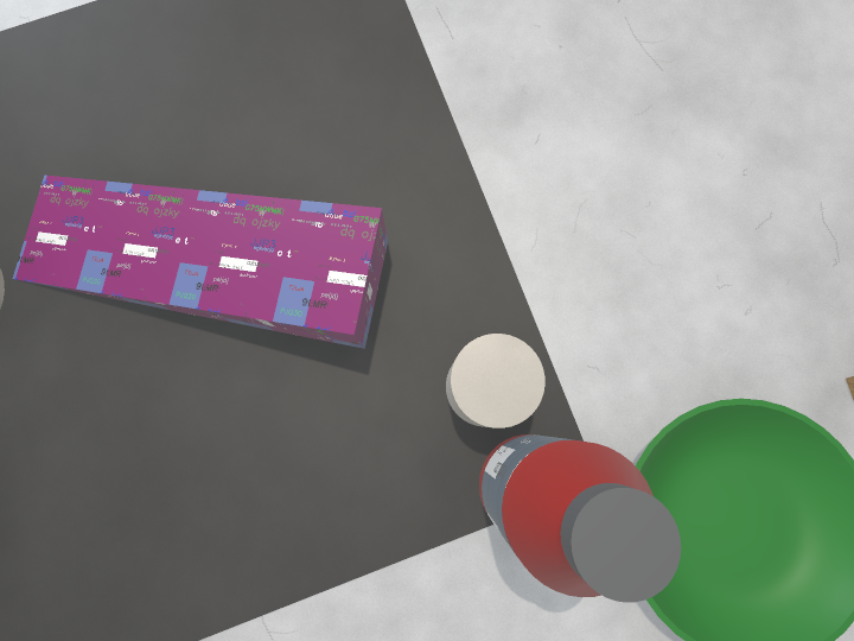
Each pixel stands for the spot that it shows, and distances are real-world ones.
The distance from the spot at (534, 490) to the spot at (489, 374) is 0.076m.
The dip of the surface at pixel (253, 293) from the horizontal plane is 16 deg.
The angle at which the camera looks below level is 81 deg.
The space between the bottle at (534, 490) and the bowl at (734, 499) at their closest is 0.016m.
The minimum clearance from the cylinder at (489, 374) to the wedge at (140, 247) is 0.046m.
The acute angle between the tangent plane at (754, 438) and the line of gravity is 58 deg.
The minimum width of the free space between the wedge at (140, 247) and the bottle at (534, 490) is 0.084m.
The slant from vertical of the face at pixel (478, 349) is 90 deg.
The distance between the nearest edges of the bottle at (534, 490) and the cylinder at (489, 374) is 0.008m.
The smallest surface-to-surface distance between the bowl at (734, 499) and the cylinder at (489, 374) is 0.059m.
